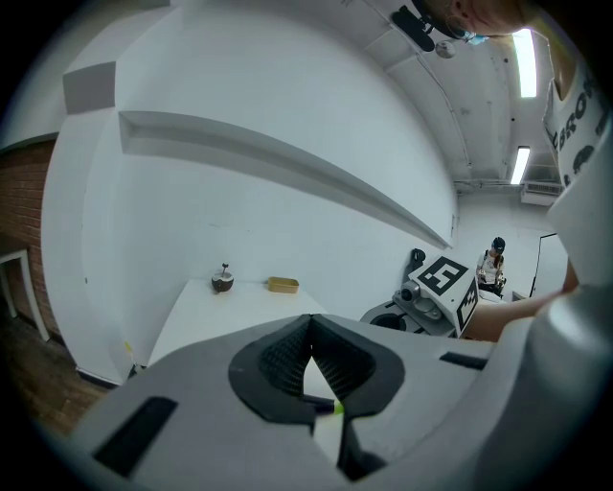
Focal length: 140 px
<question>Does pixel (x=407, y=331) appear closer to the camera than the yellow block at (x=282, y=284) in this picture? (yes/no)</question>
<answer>yes</answer>
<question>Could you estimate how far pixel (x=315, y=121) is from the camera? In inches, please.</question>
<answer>26.5 inches</answer>
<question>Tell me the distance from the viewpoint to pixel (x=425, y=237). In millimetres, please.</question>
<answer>2016 millimetres</answer>
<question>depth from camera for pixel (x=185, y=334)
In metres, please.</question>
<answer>0.295 metres</answer>
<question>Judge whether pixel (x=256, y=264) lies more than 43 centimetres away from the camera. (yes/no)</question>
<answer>yes</answer>
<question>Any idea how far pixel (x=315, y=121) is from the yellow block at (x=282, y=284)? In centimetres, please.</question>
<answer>95.7 centimetres</answer>
